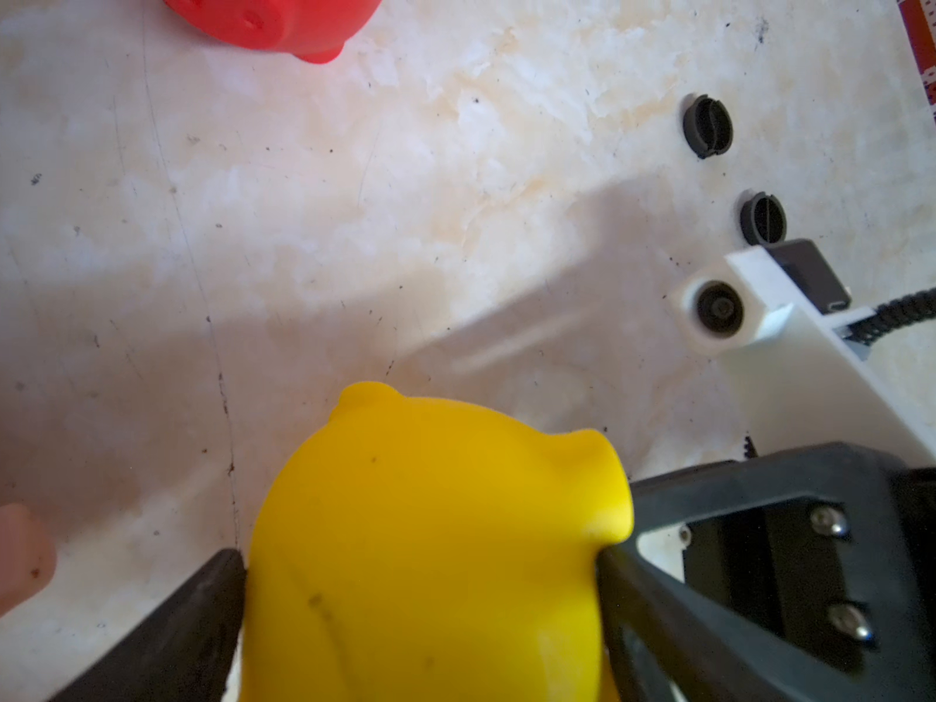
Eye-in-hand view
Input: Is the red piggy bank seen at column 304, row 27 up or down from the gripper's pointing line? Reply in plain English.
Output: It's up in the gripper's frame.
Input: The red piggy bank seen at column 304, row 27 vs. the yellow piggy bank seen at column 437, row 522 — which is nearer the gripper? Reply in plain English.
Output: My pick is the yellow piggy bank.
